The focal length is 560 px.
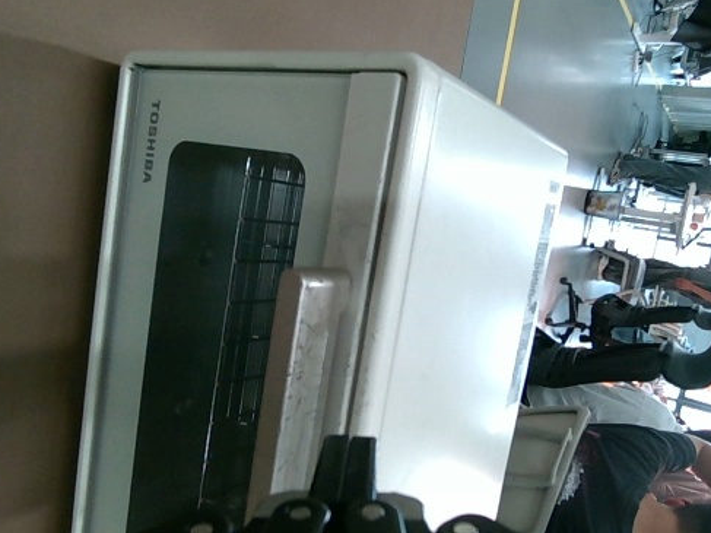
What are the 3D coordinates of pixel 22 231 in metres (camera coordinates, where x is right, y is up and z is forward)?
(-0.171, 0.018, 0.300)

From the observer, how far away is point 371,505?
109 mm

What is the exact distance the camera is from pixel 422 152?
0.206 m

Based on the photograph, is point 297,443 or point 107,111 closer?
point 297,443

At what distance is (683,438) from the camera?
1.395m

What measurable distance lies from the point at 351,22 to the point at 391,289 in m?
0.346

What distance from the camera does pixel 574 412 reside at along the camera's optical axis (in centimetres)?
145.0

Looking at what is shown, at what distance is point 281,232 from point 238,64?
0.509 feet

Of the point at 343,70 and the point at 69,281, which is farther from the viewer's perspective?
the point at 69,281

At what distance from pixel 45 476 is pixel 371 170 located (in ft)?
0.904

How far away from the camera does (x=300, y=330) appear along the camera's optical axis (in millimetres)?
197

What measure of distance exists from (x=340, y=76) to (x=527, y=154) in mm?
121

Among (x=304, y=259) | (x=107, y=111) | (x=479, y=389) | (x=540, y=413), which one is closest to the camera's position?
(x=304, y=259)

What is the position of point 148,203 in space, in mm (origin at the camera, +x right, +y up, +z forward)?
(-107, 33, 298)

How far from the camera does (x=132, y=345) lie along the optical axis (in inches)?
12.21

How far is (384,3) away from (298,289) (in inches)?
15.79

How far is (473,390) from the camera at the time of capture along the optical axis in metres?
0.292

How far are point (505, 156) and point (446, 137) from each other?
63 mm

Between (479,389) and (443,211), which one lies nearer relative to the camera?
(443,211)

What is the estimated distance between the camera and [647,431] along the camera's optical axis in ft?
4.562

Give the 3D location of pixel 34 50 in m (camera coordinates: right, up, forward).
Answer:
(-0.159, 0.108, 0.288)

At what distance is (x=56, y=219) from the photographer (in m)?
0.313

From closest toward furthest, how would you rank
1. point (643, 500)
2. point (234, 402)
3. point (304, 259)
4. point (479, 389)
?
point (304, 259)
point (479, 389)
point (234, 402)
point (643, 500)
